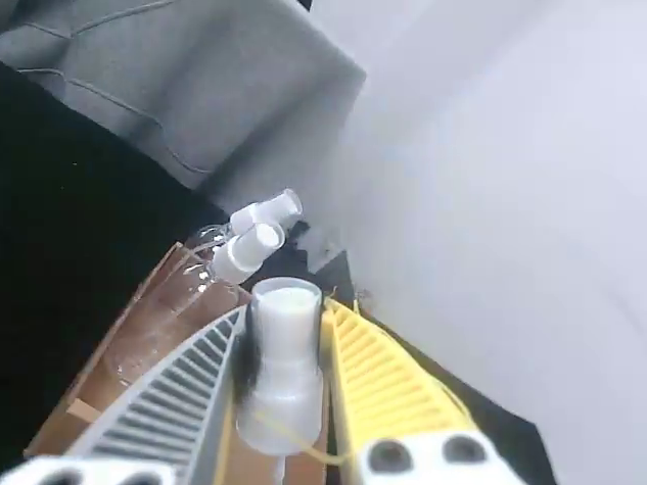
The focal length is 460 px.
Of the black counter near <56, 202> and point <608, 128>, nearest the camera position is the black counter near <56, 202>.
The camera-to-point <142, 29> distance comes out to 55 centimetres.
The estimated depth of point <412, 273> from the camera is 125 centimetres.
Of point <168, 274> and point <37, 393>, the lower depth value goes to point <37, 393>.
